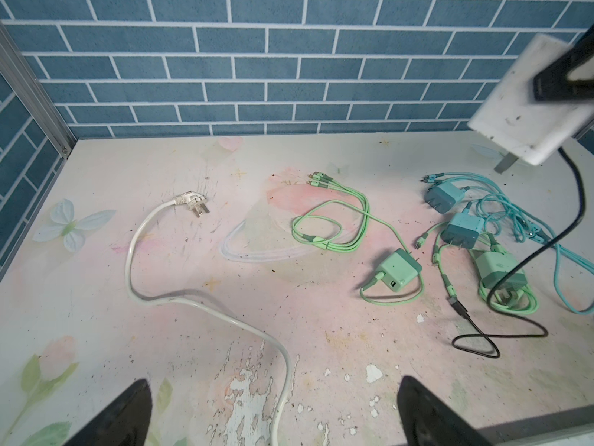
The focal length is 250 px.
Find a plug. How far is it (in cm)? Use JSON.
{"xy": [191, 199], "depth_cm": 40.6}
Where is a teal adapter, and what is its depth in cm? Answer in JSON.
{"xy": [443, 196], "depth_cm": 42.5}
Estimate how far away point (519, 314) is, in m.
0.33
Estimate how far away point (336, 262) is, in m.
0.38
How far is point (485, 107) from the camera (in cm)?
18.0
